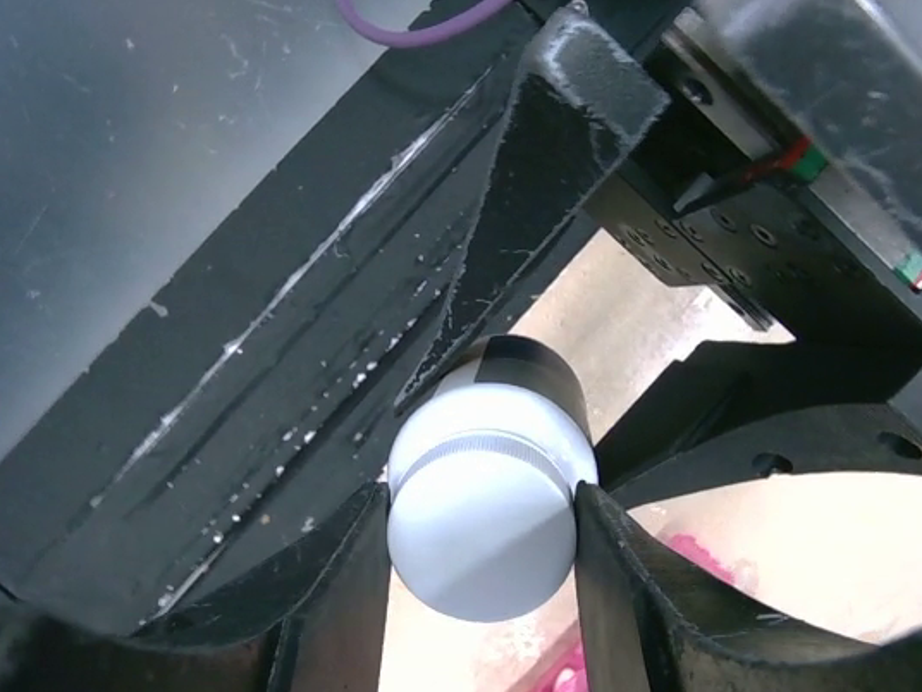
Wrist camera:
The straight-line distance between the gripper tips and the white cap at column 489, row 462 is 0.02 meters.
